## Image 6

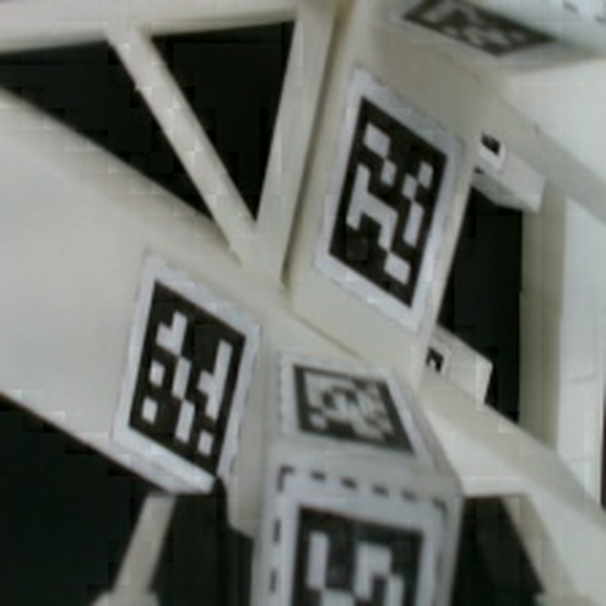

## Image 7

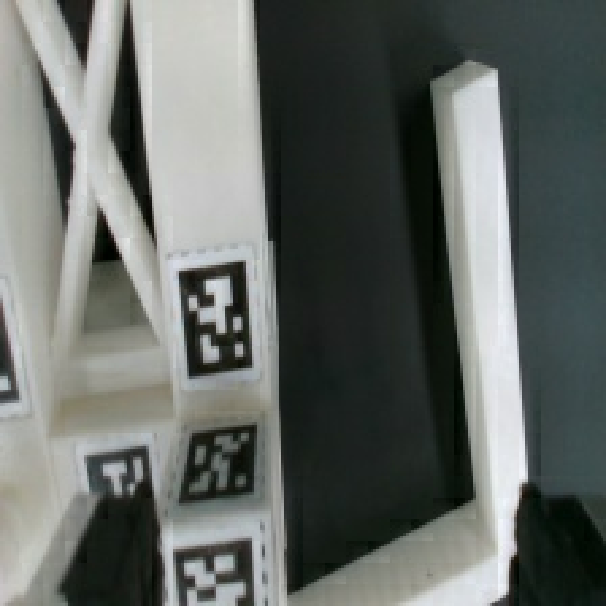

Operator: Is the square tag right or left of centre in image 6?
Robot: left
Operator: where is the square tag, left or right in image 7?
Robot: left
